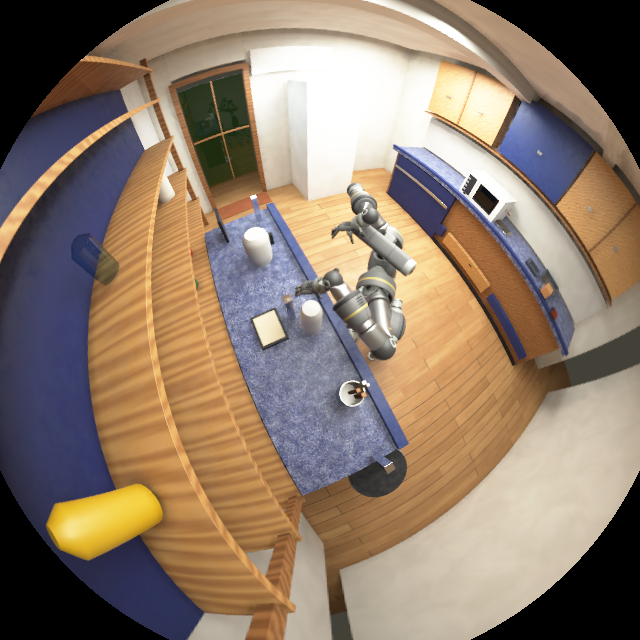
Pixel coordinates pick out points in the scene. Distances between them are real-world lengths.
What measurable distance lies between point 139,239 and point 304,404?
1.012 m

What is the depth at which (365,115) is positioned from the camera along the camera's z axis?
2.279 metres

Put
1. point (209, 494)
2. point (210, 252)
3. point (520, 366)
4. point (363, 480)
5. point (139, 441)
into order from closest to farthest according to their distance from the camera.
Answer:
point (139, 441) < point (209, 494) < point (363, 480) < point (210, 252) < point (520, 366)

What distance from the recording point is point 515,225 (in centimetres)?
171.9

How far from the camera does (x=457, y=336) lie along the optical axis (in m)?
2.178

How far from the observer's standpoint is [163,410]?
32.1 centimetres

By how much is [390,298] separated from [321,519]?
2.122 metres

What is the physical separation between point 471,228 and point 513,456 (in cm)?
292.1

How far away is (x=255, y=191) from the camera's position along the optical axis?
3.050 m

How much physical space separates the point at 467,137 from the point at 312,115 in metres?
2.109

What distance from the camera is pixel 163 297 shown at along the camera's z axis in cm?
82.2

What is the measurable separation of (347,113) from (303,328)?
8.905ft

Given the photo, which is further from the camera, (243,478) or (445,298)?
(445,298)

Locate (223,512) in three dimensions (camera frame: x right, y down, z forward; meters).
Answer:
(-0.360, 0.718, 0.503)

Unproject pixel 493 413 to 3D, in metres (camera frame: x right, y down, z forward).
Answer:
(2.119, 1.142, 1.814)

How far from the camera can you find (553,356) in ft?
5.543

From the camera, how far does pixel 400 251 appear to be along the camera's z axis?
0.843 metres

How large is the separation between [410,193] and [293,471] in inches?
137.73

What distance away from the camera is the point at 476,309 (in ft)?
7.632

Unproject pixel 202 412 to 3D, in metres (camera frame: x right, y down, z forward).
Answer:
(-0.433, 0.341, 0.652)

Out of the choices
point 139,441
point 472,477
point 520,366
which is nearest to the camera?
point 139,441

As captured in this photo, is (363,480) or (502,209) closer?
(363,480)

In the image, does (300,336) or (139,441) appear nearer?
(139,441)
